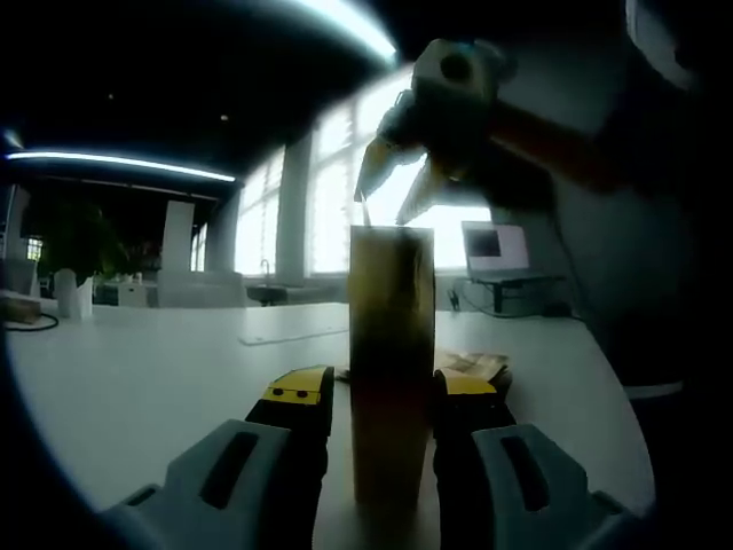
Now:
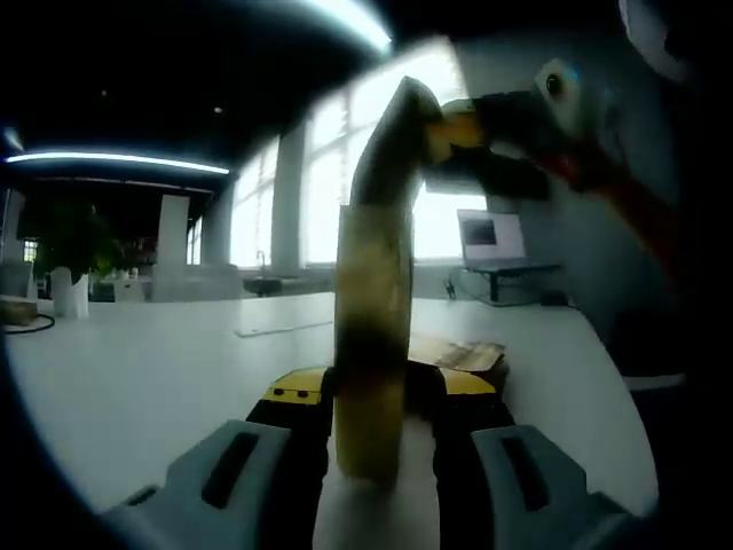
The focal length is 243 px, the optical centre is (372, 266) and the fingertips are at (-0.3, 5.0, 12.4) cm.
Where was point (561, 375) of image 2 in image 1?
[563, 385]
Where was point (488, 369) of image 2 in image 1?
[490, 378]
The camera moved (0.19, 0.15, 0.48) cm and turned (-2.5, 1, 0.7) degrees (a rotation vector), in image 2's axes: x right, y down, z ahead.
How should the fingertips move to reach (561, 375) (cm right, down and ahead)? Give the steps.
In image 1: (563, 385)
Lens distortion: too large to triangulate
Estimated depth ≈ 20.4 cm
Right of the camera ≈ 23.0 cm
Down from the camera ≈ 13.2 cm
From the fingertips = (right, down, depth) - fingertips = (23.0, 13.2, 20.4) - (-0.3, 5.0, 12.4) = (23.3, 8.2, 8.0) cm
Between the fingers? no
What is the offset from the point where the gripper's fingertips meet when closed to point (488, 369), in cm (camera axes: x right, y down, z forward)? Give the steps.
In image 1: (490, 378)
Lens distortion: too large to triangulate
Estimated depth ≈ 20.3 cm
Right of the camera ≈ 11.4 cm
Down from the camera ≈ 10.1 cm
From the fingertips = (right, down, depth) - fingertips = (11.4, 10.1, 20.3) - (-0.3, 5.0, 12.4) = (11.7, 5.1, 7.9) cm
Between the fingers? no
